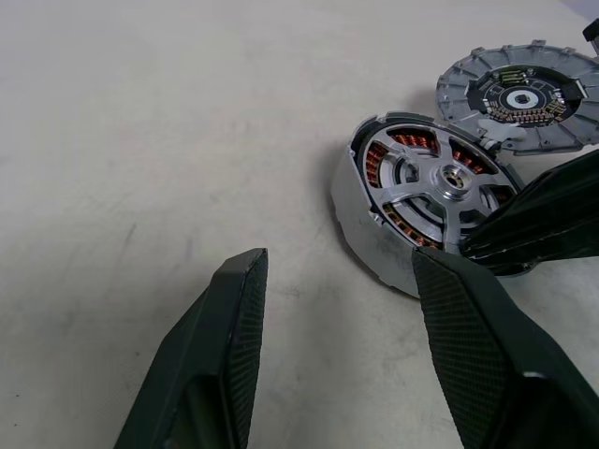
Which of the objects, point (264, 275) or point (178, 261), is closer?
point (264, 275)

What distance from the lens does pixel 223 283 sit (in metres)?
0.076

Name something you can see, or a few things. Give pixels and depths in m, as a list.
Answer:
- lid [519,94]: 0.191 m
- motor housing [421,201]: 0.151 m

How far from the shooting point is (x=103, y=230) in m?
0.139

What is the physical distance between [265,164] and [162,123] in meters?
0.053

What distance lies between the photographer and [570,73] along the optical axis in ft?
0.614

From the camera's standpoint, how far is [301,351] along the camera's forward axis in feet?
0.420

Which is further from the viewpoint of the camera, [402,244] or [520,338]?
[402,244]

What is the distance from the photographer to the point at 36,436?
9.7 centimetres

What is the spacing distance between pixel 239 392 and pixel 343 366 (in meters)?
0.071

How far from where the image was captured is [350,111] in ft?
0.711

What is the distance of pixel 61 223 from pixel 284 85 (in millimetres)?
138

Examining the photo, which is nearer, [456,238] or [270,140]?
[456,238]

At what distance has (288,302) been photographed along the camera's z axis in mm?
137

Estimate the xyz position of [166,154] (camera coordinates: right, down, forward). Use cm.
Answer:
(-6.0, -3.3, 16.7)

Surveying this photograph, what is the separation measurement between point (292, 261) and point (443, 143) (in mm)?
90

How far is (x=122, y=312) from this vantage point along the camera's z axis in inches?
4.87

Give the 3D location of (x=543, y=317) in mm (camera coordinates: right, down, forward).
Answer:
(107, 40, 160)
